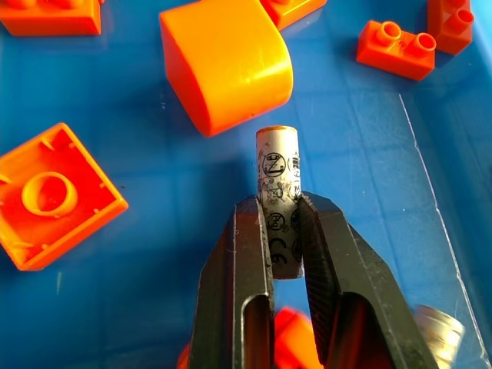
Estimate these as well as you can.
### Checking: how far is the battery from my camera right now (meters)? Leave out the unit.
0.09

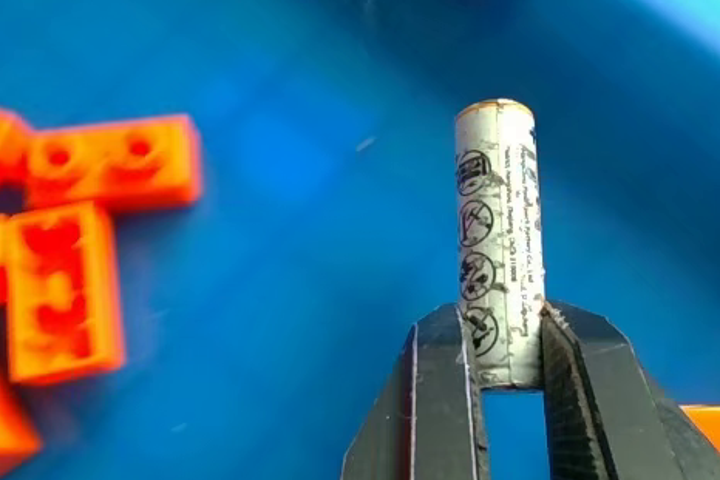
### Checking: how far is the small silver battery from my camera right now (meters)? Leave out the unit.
0.10

